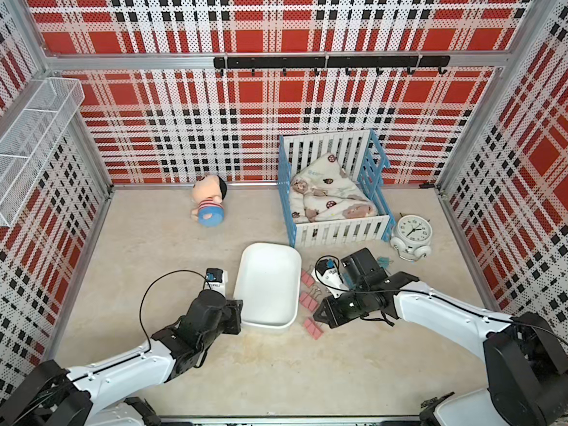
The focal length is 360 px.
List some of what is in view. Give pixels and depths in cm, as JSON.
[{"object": "patterned baby blanket", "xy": [322, 191], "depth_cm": 119.2}]
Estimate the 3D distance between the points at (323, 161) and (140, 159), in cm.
61.7
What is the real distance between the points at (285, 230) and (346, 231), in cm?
18.9
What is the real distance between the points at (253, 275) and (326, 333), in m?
0.249
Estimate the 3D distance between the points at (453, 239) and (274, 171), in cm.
61.8
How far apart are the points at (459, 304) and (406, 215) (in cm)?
56.9
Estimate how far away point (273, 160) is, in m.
1.236
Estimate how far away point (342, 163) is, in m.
1.188
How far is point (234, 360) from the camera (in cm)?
86.2
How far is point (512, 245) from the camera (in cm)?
94.4
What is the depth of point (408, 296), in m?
0.601
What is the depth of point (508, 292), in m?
0.962
